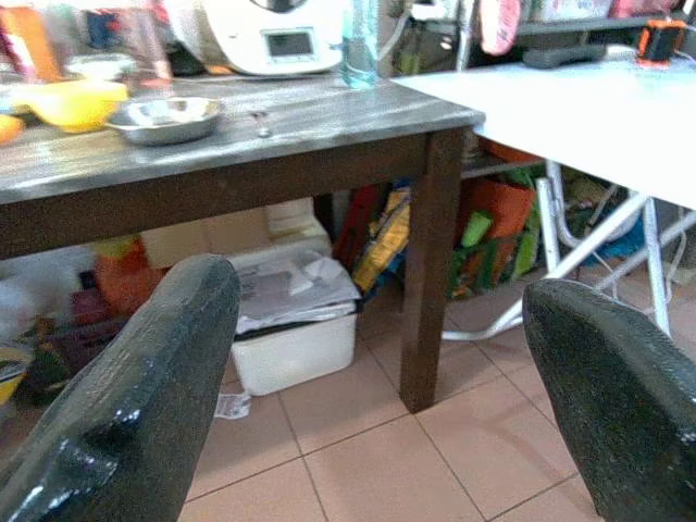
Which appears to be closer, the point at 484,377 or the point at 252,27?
the point at 252,27

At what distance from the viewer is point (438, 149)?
688mm

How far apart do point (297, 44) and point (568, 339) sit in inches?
37.83

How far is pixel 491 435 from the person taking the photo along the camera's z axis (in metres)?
0.998

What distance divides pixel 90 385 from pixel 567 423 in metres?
0.082

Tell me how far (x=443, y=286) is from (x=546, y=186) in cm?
29.5

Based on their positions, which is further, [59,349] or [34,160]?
[59,349]

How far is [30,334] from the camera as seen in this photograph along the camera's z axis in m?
1.046

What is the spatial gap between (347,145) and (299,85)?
0.340 m

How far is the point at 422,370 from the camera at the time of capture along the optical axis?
981 mm

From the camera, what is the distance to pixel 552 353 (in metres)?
0.089

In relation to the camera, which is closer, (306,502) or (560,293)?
(560,293)

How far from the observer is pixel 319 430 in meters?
1.031

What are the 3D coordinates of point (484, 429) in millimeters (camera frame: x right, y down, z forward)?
(310, 389, 1015)

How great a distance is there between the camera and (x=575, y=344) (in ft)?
0.266

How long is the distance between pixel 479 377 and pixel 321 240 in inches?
21.58

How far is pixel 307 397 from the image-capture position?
1112 millimetres

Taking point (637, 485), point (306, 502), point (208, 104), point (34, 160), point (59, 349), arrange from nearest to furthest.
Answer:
point (637, 485) → point (34, 160) → point (208, 104) → point (306, 502) → point (59, 349)

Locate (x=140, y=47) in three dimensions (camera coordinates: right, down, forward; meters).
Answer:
(-0.434, -0.442, 0.908)

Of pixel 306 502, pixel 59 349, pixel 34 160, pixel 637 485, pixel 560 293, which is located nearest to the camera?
pixel 637 485

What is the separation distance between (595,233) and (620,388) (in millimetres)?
812

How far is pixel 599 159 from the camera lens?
1.738 ft

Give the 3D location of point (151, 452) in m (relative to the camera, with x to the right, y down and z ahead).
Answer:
(-0.028, 0.027, 0.061)
